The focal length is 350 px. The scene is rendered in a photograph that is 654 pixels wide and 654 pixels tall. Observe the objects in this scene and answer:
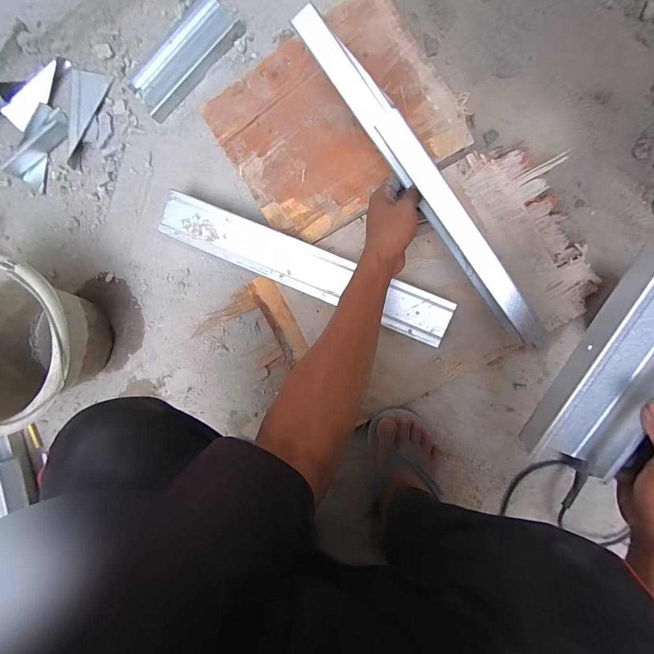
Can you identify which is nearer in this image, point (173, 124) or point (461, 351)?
point (461, 351)

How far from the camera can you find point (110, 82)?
651 mm

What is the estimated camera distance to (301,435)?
1.094 feet

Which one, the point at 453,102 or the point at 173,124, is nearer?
the point at 453,102

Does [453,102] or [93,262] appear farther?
[93,262]

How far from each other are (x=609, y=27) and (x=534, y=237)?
327mm

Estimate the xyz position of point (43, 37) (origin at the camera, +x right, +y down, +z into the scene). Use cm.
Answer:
(-50.4, -51.3, 62.5)

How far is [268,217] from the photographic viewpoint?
59.9 centimetres

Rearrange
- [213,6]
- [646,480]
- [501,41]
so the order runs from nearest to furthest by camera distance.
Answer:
[646,480] < [501,41] < [213,6]

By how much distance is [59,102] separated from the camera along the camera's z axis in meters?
0.659

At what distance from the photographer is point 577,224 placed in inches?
21.60

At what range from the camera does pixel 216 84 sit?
0.618 meters

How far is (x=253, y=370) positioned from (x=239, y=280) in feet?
0.536

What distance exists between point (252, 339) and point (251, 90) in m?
0.425

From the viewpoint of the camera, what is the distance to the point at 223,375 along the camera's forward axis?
0.645m

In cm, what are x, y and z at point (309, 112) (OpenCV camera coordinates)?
(-2.9, -35.0, 57.7)

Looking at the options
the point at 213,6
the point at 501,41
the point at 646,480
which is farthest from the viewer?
the point at 213,6

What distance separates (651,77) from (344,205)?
488 millimetres

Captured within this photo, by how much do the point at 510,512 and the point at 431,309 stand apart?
36.4cm

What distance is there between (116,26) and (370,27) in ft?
1.528

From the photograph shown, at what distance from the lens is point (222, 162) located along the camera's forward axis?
61.2cm

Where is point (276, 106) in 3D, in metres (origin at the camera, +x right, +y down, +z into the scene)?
(-0.085, -0.368, 0.589)

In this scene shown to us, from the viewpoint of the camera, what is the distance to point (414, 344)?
57.8 centimetres
